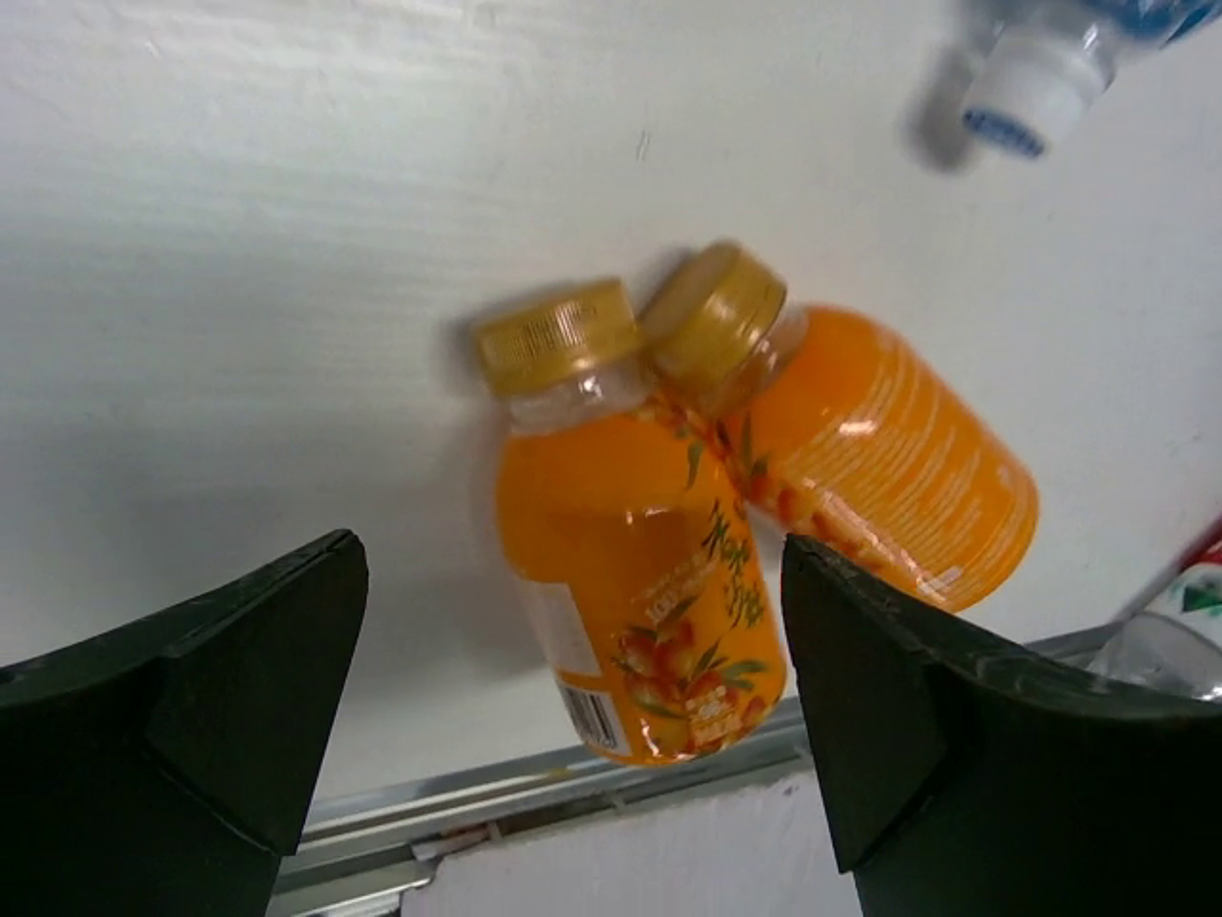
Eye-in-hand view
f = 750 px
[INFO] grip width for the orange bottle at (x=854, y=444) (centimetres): 5.6
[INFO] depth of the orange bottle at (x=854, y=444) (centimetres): 18.5
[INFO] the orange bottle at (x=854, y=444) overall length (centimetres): 12.2
